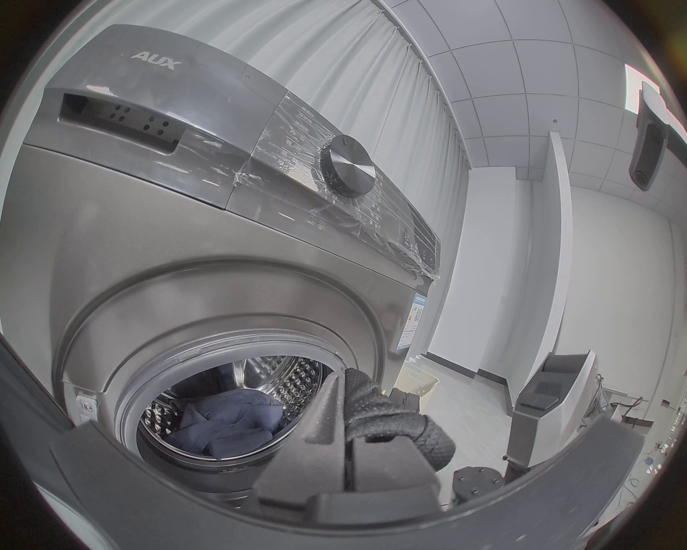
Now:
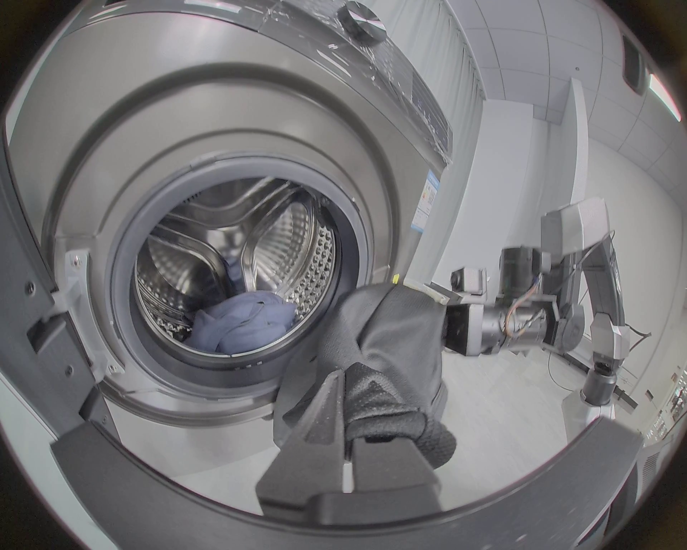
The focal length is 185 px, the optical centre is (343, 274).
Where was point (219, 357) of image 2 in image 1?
[207, 461]
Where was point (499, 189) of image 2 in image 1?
[488, 256]
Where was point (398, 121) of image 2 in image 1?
[383, 267]
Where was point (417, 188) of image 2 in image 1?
[402, 316]
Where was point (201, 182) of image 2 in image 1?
[192, 370]
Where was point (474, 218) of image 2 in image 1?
[466, 287]
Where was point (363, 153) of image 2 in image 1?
[346, 306]
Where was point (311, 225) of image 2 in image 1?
hidden
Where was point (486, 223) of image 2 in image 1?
[478, 290]
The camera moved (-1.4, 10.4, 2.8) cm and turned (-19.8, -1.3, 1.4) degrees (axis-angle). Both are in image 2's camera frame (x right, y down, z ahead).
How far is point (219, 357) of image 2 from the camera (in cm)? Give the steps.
In image 1: (207, 461)
Lens distortion: too large to triangulate
Depth ~ 25.4 cm
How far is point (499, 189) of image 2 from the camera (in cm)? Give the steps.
In image 1: (488, 256)
Lens distortion: too large to triangulate
Depth ~ 167.7 cm
